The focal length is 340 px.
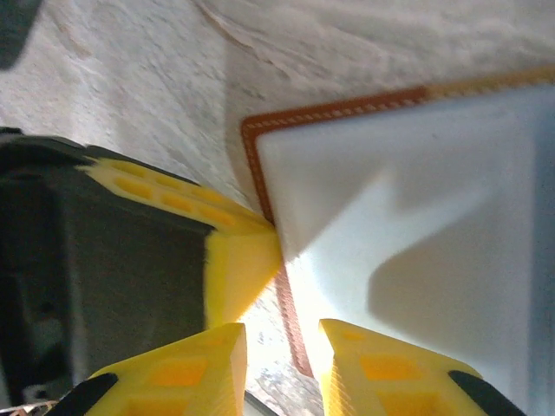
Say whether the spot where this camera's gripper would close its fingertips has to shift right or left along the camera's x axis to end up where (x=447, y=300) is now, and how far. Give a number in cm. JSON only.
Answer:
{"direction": "right", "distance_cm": 4.2}

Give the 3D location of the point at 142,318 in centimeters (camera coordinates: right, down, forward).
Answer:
(-3.4, 2.8, 8.4)

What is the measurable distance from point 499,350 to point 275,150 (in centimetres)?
8.0

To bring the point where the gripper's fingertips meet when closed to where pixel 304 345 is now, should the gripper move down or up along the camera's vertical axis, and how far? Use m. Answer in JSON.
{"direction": "down", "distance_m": 0.021}

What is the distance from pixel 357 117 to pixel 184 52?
6.8cm

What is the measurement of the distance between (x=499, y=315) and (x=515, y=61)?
58 millimetres

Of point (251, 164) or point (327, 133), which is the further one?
point (251, 164)

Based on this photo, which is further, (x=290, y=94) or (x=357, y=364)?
(x=290, y=94)

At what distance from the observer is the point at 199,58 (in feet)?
0.371

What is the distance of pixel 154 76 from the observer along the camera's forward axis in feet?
0.429

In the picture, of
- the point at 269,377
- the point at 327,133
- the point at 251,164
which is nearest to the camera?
the point at 327,133

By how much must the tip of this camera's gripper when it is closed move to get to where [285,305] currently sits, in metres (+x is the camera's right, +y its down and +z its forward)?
(0.002, 0.004, 0.042)

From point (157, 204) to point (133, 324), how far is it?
3.1cm

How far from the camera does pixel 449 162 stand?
0.251 feet

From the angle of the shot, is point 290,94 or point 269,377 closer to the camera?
point 290,94

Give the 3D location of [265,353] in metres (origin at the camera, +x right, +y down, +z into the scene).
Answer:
(-0.006, 0.069, 0.161)

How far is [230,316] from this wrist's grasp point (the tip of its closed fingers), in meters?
0.016

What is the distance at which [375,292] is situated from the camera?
9.2 centimetres

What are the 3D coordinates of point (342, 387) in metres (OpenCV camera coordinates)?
(0.012, 0.033, 0.062)

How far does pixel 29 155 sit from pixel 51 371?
0.057 meters

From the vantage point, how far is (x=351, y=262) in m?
0.098

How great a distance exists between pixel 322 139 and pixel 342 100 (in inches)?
0.44

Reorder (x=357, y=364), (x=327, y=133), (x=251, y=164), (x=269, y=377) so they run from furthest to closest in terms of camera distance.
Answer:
(x=269, y=377) → (x=251, y=164) → (x=327, y=133) → (x=357, y=364)

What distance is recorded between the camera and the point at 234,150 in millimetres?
120

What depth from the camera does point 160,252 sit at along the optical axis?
8.1cm

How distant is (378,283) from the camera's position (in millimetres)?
91

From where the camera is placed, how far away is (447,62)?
71mm
